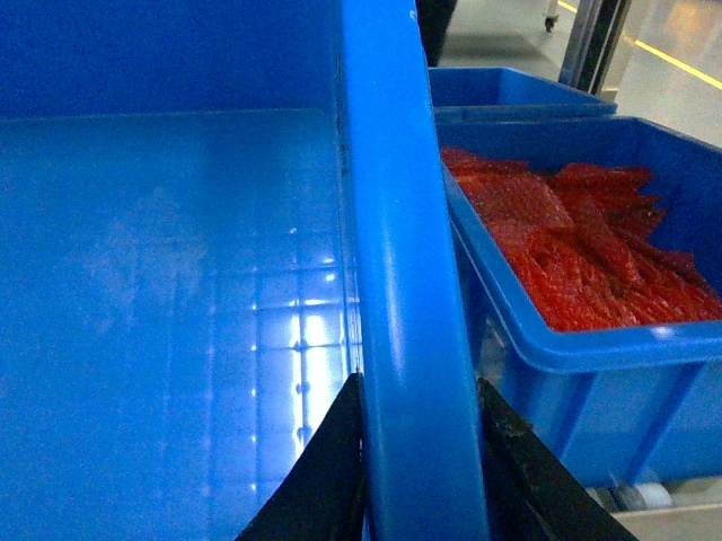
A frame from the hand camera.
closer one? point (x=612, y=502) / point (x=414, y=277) point (x=414, y=277)
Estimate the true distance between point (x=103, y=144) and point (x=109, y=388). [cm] 14.6cm
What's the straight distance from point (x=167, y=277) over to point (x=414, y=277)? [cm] 20.0cm
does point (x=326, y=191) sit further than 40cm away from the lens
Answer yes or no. no
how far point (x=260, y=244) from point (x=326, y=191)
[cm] 4.9cm
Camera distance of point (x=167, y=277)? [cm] 24.0cm
